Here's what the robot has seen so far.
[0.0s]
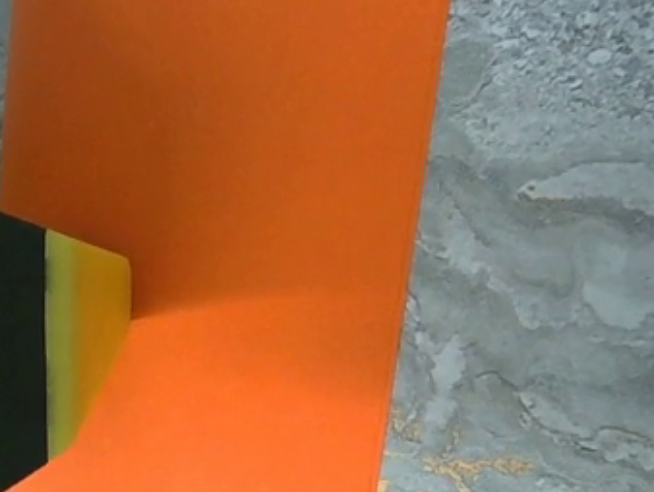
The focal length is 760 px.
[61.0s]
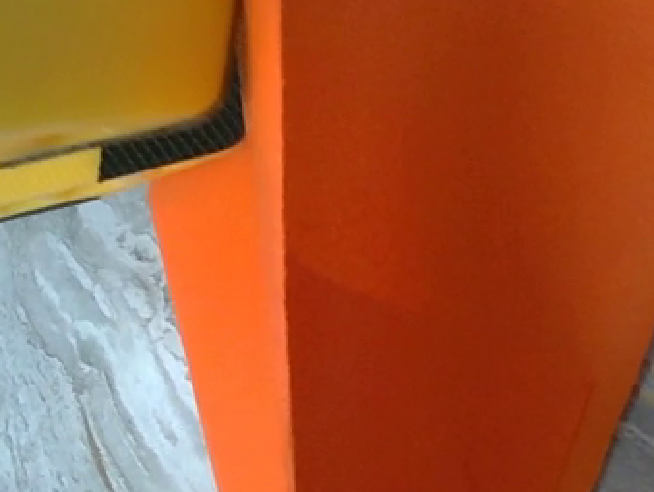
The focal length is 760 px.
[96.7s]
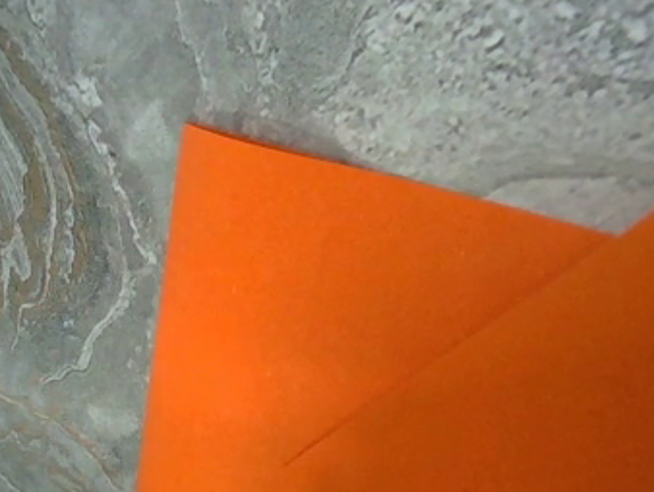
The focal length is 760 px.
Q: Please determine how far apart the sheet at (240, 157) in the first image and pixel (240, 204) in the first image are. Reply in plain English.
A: As the crow flies, the sheet at (240, 157) in the first image to pixel (240, 204) in the first image is 0.9 cm.
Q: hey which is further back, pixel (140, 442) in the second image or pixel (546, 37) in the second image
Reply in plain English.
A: Between pixel (140, 442) in the second image and pixel (546, 37) in the second image, the object deeper in the scene is pixel (140, 442) in the second image.
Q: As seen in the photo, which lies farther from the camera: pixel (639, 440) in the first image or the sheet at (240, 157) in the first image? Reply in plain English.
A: Given pixel (639, 440) in the first image and the sheet at (240, 157) in the first image, the farther one from the lens is the sheet at (240, 157) in the first image.
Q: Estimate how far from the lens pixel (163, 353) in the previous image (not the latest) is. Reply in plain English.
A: The camera depth at pixel (163, 353) in the previous image (not the latest) is 13.9 cm.
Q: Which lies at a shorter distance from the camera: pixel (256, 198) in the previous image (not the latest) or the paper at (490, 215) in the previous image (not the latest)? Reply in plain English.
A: Of pixel (256, 198) in the previous image (not the latest) and the paper at (490, 215) in the previous image (not the latest), the one in front from the camera's view is the paper at (490, 215) in the previous image (not the latest).
